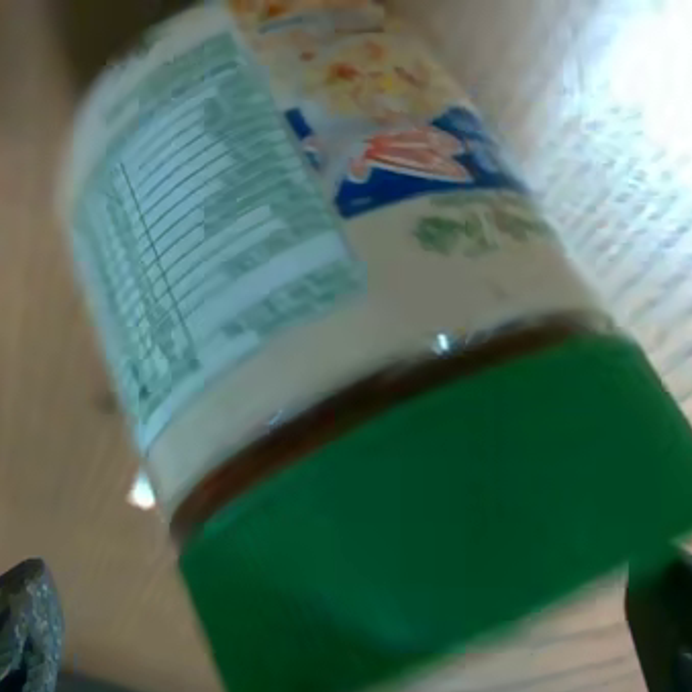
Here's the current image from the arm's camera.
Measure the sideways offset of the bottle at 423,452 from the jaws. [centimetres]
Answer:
1.0 right
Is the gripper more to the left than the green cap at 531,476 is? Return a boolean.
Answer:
true
